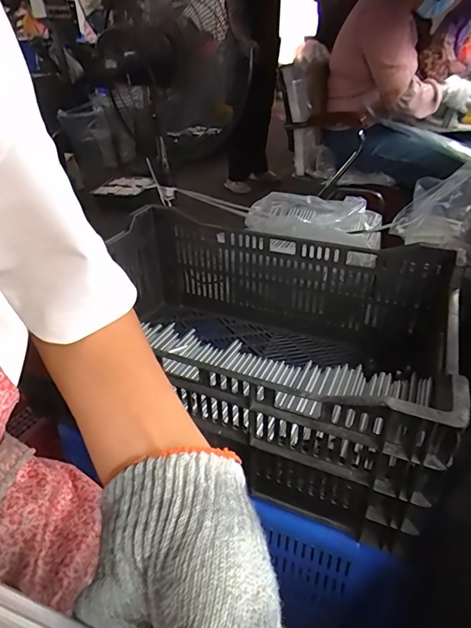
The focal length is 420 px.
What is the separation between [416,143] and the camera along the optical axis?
147.8 centimetres

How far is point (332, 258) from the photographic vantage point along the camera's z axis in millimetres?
765

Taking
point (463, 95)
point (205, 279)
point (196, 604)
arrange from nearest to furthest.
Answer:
point (196, 604) < point (205, 279) < point (463, 95)

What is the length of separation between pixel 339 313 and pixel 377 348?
0.319ft

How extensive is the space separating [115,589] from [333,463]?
1.197ft

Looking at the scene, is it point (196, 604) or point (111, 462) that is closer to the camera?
point (196, 604)

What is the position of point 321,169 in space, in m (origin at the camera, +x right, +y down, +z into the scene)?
(0.334, -0.559, 1.633)

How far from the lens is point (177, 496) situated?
0.574ft

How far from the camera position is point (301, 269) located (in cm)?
81.2

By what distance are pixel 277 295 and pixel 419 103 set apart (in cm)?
101.3

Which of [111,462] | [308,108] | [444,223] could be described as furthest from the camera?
[308,108]

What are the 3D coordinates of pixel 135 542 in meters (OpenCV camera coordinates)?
(-0.039, 0.090, 0.165)

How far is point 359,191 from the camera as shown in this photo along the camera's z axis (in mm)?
1613

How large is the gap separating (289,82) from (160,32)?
59.7 centimetres

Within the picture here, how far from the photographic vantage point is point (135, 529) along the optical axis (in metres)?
0.168

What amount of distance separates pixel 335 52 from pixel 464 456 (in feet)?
4.910

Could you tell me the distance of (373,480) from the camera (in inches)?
18.17

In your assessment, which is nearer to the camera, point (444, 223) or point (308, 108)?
point (444, 223)

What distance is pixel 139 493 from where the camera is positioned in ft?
0.594

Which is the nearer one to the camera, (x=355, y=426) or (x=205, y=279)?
(x=355, y=426)

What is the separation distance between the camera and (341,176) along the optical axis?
5.209ft

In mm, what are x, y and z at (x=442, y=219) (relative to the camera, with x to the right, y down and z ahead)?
(540, -247, 1097)

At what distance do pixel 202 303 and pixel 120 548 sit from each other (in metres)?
0.788
